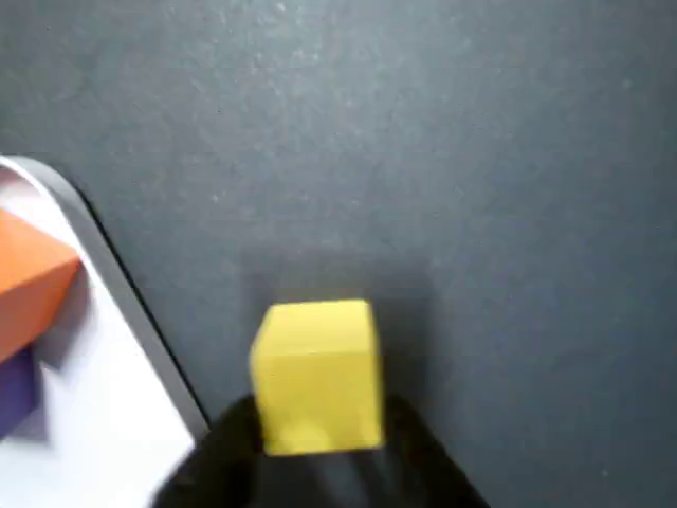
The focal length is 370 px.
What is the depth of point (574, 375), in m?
0.094
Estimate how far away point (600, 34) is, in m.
0.073
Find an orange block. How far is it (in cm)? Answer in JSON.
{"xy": [38, 265], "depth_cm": 7.6}
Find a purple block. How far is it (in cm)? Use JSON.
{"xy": [17, 369], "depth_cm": 9.0}
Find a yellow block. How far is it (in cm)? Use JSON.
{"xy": [315, 367], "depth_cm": 6.9}
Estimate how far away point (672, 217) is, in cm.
8.3
